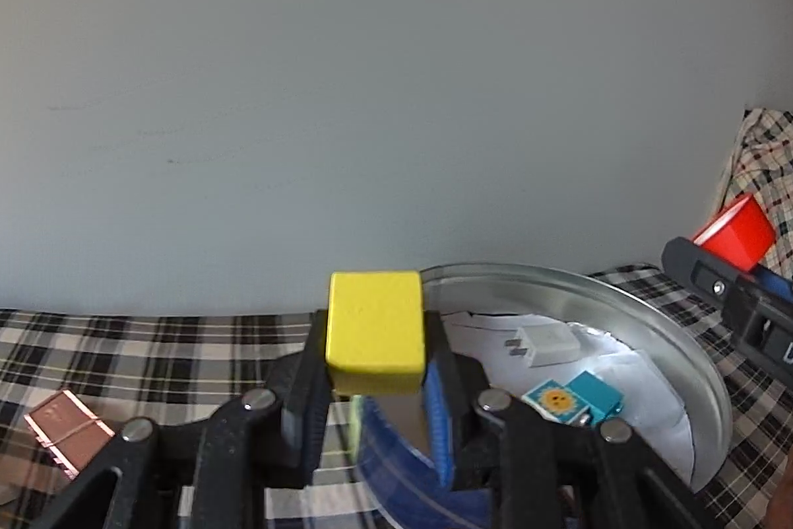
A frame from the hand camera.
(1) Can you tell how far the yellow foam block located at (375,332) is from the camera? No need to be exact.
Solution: About 101 millimetres.
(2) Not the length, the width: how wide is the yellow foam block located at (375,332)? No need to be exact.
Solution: About 25 millimetres.
